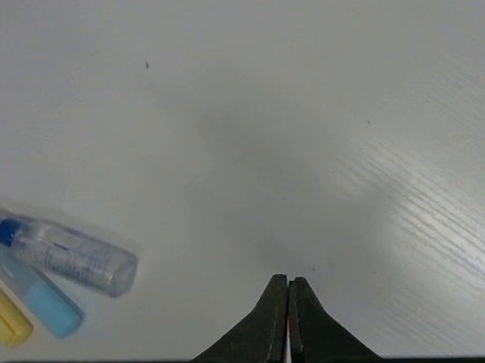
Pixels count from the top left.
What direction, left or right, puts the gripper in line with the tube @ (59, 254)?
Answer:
Hmm, left.
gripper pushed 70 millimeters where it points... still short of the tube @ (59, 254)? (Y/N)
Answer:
Y
